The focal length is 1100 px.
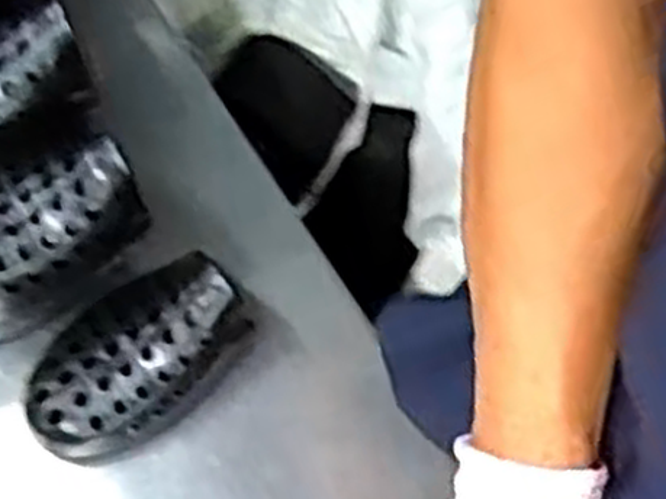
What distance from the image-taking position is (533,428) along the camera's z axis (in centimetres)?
42.5

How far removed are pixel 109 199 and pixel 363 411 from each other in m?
0.18

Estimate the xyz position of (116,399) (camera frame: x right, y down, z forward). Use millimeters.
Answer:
(-111, 77, 548)

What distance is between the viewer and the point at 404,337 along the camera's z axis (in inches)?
21.25

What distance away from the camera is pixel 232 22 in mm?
1168

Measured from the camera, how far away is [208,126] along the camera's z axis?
2.110 ft

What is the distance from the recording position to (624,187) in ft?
1.33

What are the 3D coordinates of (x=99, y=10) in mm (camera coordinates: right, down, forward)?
(-146, -146, 678)

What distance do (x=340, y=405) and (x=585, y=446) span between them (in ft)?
0.67

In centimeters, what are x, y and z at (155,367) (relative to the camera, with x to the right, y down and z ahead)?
(-9.1, 6.0, 55.0)

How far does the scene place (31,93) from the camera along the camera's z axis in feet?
1.82

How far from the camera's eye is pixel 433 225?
1.10 m

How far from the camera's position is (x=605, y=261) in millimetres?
414

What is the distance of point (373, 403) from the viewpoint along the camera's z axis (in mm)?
607
